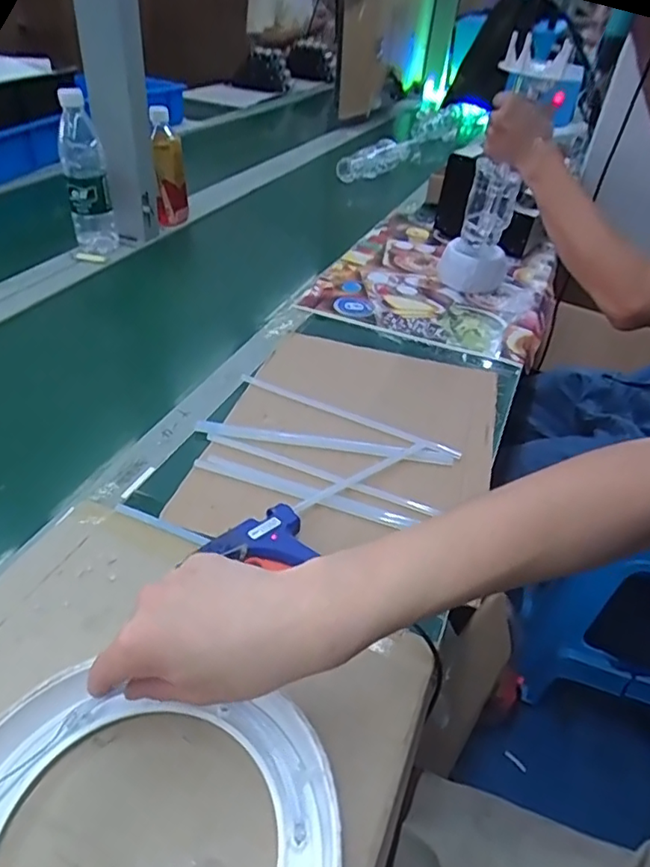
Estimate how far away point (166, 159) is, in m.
1.00
